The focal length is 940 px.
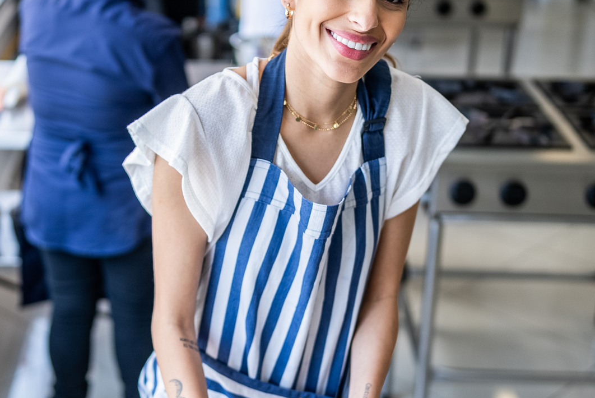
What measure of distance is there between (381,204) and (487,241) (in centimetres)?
296

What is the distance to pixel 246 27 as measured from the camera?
343cm

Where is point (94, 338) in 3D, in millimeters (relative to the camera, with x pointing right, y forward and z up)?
(-762, 3459, -524)

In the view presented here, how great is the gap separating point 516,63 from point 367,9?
5.66 m

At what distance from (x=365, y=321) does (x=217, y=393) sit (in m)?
0.27

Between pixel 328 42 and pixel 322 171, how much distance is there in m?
0.24

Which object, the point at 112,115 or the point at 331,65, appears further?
the point at 112,115

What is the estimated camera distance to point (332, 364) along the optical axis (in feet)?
5.31

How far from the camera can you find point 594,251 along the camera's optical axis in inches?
172

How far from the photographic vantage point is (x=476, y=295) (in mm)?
3941

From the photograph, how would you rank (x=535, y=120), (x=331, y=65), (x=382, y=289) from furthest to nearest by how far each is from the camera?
(x=535, y=120)
(x=382, y=289)
(x=331, y=65)

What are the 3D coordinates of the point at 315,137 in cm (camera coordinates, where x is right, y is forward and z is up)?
(3, 149, 10)

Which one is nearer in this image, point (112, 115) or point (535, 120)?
point (112, 115)

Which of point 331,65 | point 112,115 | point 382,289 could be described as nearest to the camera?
point 331,65

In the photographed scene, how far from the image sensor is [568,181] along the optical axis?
279 cm

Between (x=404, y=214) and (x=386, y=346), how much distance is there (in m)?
0.22

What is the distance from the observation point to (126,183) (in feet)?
8.26

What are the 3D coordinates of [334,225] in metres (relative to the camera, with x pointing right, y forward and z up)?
(0.06, 1.47, -0.04)

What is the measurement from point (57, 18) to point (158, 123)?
1.14 metres

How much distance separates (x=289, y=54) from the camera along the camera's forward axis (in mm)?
1453

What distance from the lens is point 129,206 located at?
8.32 ft

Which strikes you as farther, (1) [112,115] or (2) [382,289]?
(1) [112,115]

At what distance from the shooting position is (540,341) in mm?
3639
